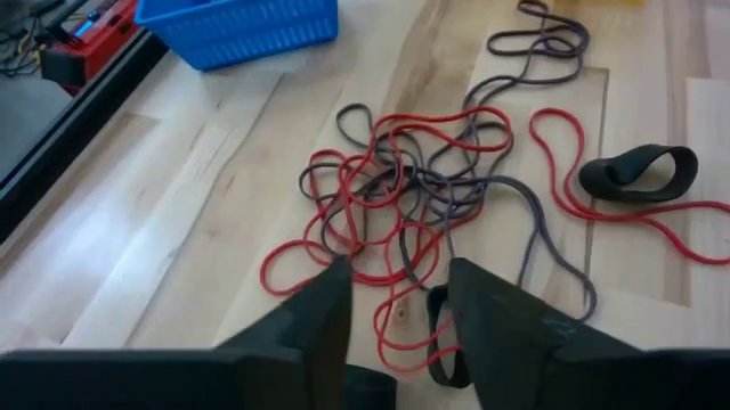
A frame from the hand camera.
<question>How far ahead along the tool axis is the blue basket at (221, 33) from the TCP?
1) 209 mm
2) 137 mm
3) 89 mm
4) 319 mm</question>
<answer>1</answer>
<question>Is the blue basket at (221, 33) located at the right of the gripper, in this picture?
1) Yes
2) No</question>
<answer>2</answer>
